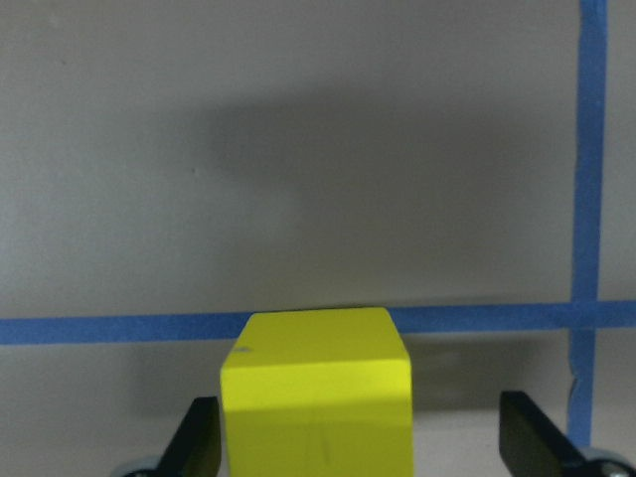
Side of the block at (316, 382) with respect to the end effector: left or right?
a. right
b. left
b
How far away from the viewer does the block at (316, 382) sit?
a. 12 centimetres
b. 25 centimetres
a
